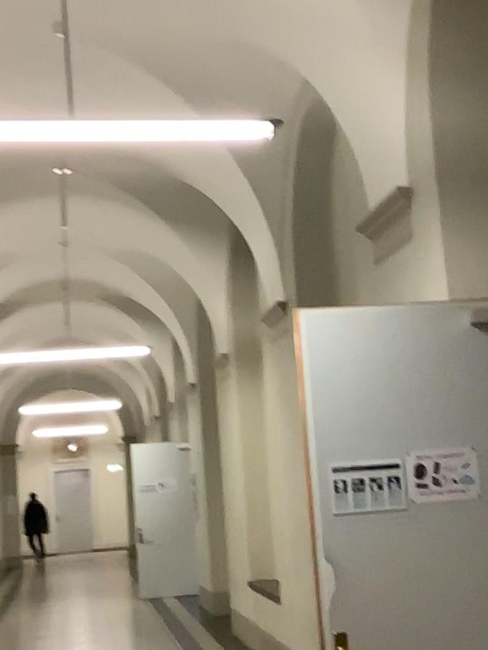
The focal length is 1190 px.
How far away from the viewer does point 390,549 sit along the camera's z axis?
4693mm

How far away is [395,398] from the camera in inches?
188

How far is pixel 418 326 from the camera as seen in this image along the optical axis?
15.9 feet

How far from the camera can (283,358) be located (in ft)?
16.0

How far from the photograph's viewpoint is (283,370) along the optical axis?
4.88m

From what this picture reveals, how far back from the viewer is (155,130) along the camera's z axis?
14.2 feet
